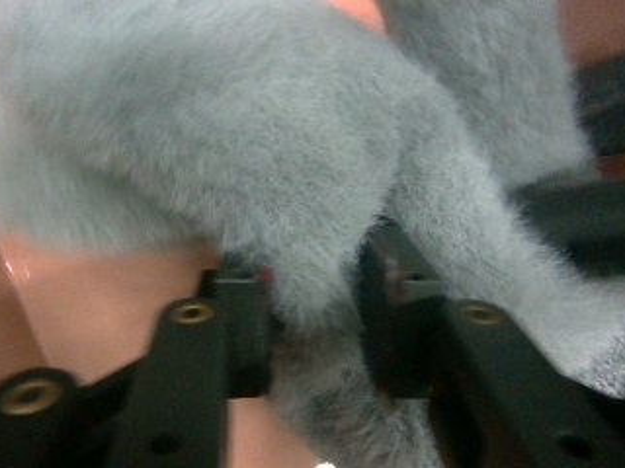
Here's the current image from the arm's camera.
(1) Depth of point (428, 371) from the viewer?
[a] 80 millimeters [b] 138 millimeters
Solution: [a]
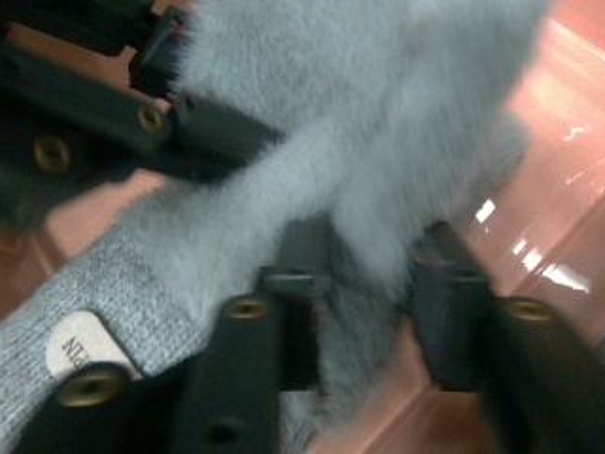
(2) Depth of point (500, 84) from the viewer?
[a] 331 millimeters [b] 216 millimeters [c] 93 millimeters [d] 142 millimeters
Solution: [c]
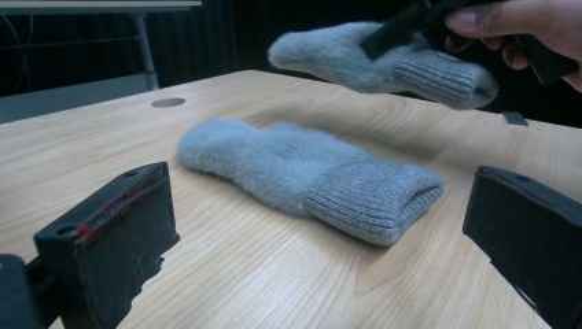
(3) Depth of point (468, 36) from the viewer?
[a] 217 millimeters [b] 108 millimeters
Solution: [a]
